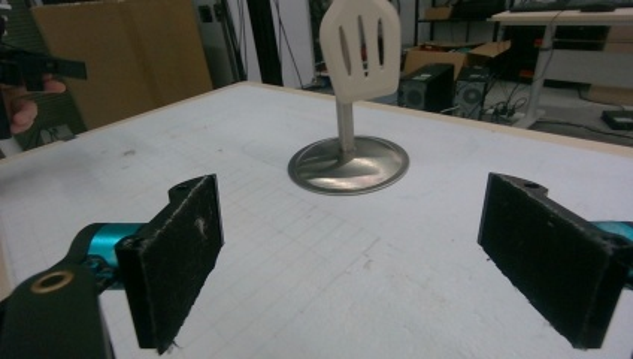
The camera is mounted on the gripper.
the spot at pixel (99, 38) camera range:
165.7 cm
the spot at pixel (421, 132) depth:
45.1 cm
shallower of the spot at pixel (179, 89) and the spot at pixel (333, 26):
the spot at pixel (333, 26)
